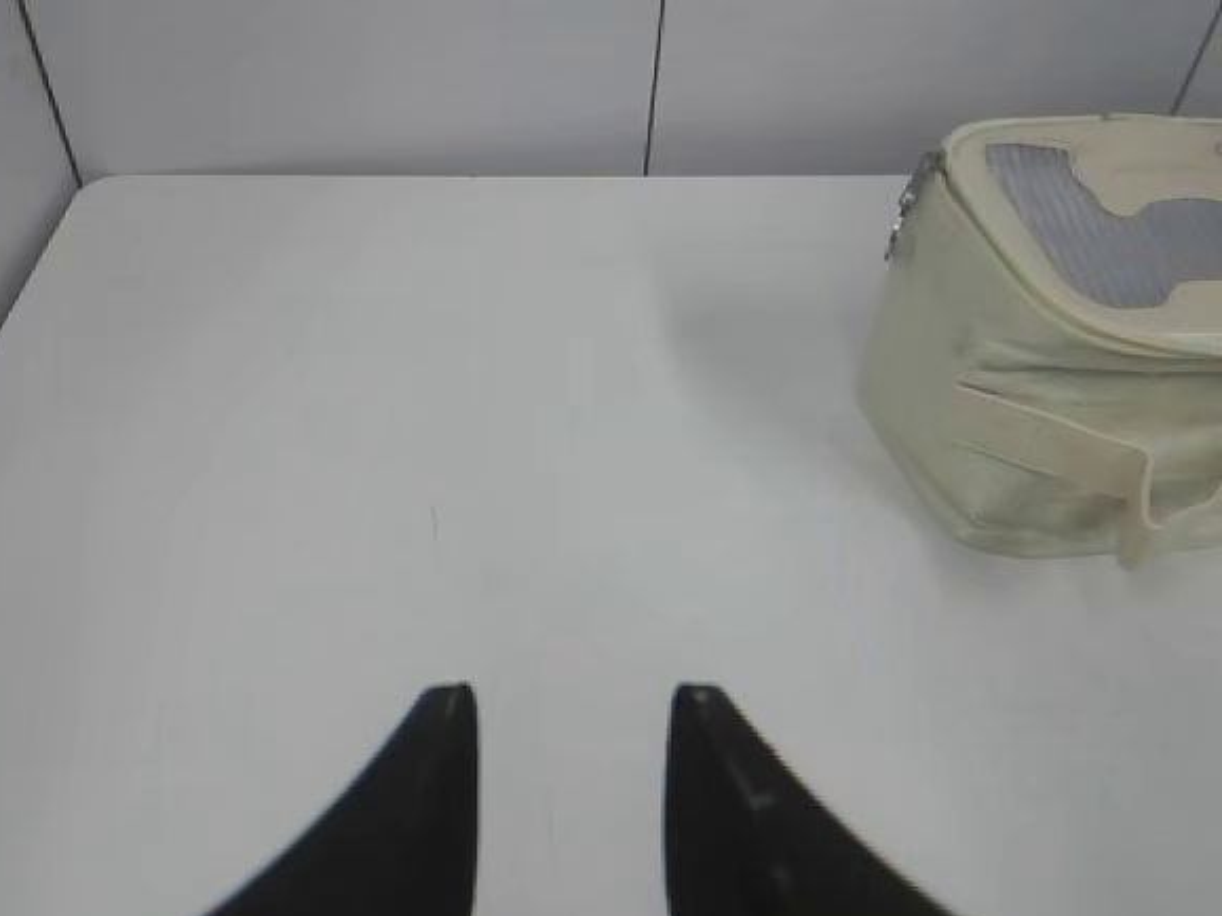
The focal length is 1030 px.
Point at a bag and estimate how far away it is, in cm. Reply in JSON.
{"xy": [1054, 402], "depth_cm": 33.0}
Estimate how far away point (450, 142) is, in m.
0.58
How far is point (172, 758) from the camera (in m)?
0.32
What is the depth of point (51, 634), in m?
0.35
